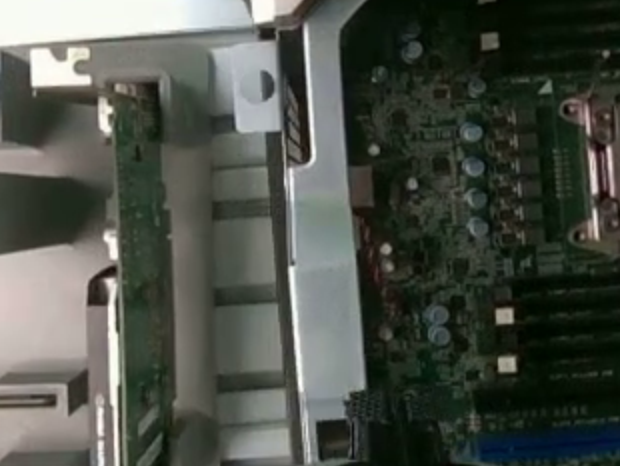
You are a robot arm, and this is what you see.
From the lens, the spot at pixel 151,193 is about 12.5 inches away.
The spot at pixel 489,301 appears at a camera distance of 13.6 inches.
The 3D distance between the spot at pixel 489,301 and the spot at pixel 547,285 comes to 1.0 inches.
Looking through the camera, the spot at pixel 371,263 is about 13.4 inches away.
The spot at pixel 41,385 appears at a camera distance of 13.6 inches.
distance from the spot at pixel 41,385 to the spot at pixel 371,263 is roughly 5.9 inches
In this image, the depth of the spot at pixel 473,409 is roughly 13.7 inches.
